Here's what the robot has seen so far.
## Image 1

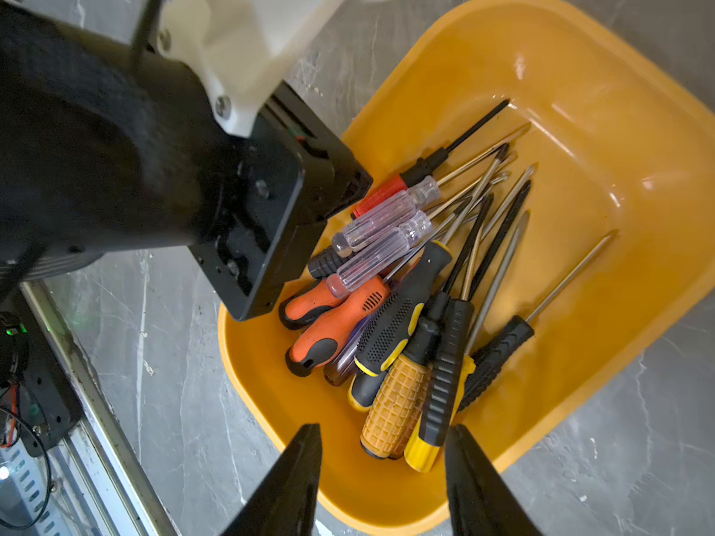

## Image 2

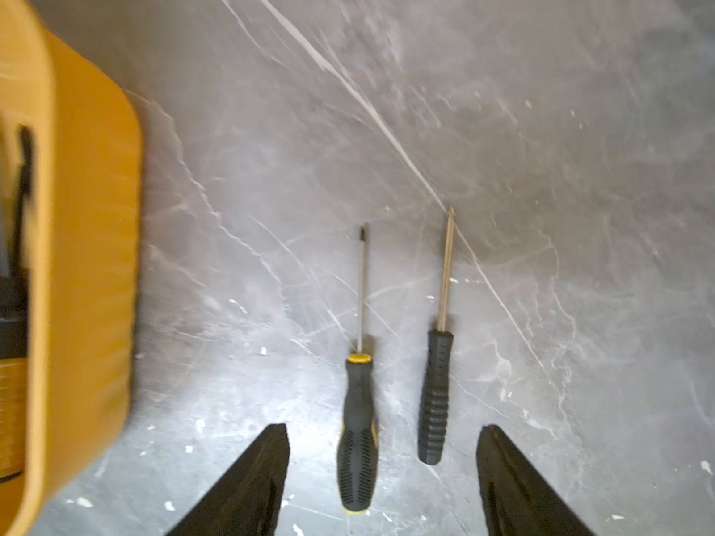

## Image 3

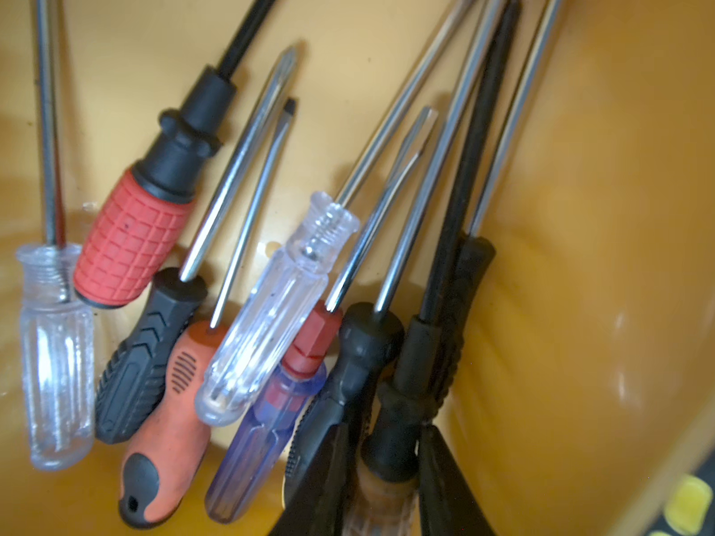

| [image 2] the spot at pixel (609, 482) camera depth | 0.191 m |
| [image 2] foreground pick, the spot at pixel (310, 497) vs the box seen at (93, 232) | The box seen at (93, 232) |
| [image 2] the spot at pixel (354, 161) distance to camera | 0.188 m |
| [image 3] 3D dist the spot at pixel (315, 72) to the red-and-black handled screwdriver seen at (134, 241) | 0.073 m |
